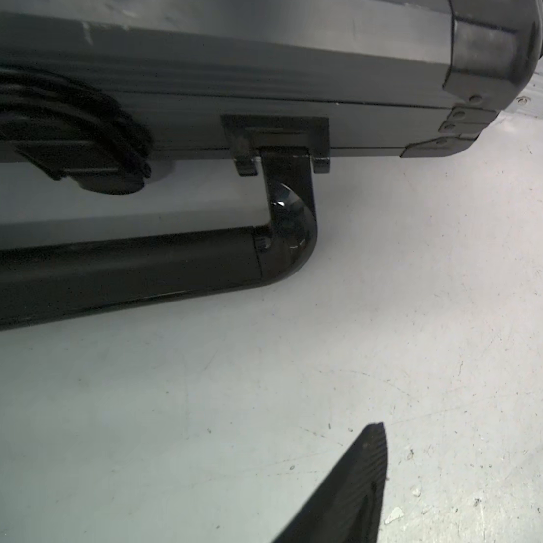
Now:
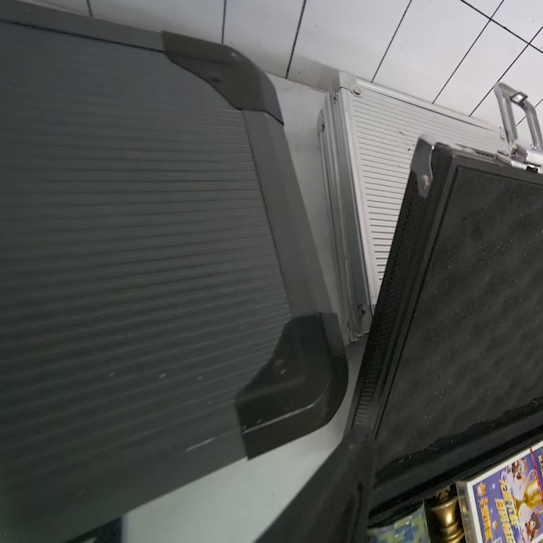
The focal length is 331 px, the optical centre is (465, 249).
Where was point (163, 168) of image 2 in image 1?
out of view
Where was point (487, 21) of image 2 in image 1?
out of view
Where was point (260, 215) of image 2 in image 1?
out of view
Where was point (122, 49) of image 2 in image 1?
out of view
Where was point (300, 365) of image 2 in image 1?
out of view
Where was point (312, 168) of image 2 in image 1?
out of view
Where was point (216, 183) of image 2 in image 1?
out of view
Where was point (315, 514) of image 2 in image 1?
on the gripper
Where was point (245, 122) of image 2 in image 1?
out of view
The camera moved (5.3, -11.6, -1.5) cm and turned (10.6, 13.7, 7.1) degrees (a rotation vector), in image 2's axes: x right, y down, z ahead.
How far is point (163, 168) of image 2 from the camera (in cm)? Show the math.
In image 1: out of view, so can't triangulate
Depth by eye ~ 14.9 cm
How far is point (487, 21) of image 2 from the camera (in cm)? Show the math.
In image 1: out of view, so can't triangulate
Depth by eye ~ 33.8 cm
